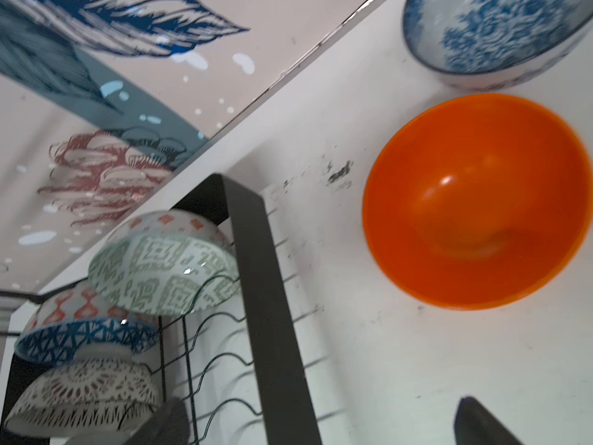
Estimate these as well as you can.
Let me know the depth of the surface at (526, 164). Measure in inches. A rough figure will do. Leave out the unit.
7
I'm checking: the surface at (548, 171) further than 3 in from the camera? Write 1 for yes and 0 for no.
1
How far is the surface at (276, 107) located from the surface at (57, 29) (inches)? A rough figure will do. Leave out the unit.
9
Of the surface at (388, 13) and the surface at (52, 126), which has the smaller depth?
surface at (388, 13)
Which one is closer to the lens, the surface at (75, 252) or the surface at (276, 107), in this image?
surface at (276, 107)
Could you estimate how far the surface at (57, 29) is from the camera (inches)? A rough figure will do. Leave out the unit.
13
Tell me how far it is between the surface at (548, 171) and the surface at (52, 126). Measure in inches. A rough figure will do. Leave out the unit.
21
